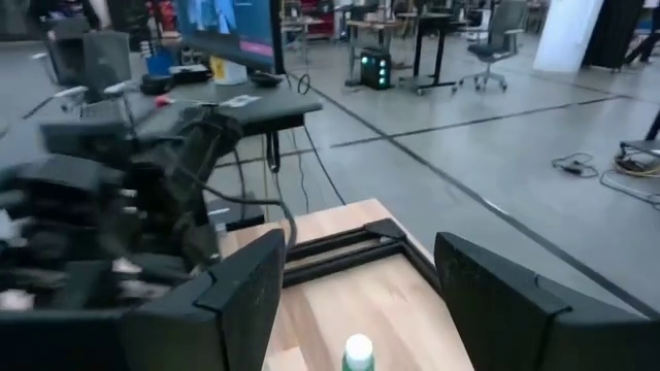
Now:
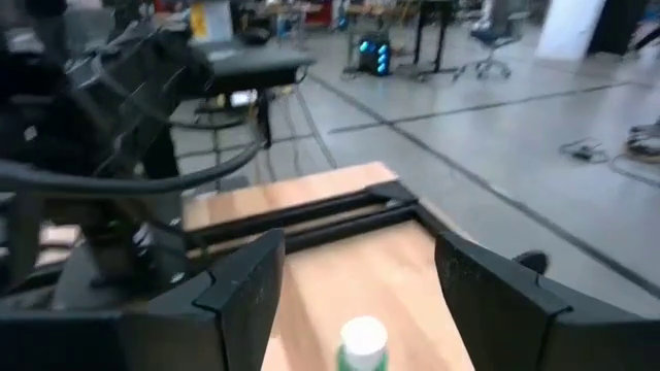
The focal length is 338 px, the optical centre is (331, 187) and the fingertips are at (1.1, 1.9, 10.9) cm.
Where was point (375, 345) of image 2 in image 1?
[366, 353]
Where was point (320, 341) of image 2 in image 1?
[330, 353]
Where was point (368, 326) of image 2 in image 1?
[360, 339]
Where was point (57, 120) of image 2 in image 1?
[147, 198]
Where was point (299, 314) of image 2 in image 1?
[315, 333]
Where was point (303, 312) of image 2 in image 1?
[317, 332]
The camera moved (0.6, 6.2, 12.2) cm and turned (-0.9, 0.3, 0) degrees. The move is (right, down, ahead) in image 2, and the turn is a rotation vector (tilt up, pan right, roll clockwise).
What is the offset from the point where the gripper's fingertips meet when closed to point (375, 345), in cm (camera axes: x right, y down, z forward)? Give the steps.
In image 1: (366, 353)
Lens distortion: small, but the shift is too small to rely on once the turn is undone
Depth by eye ≈ 20.9 cm
Right of the camera = (x − centre x) × depth ÷ focal length = (375 − 331) × 20.9 ÷ 338 = 2.7 cm
Down from the camera = (y − centre y) × depth ÷ focal length = (345 − 187) × 20.9 ÷ 338 = 9.8 cm
Offset = (right, down, depth) − fingertips = (2.7, 9.8, 20.9) − (1.1, 1.9, 10.9) = (1.6, 7.9, 10.0) cm
Between the fingers? no
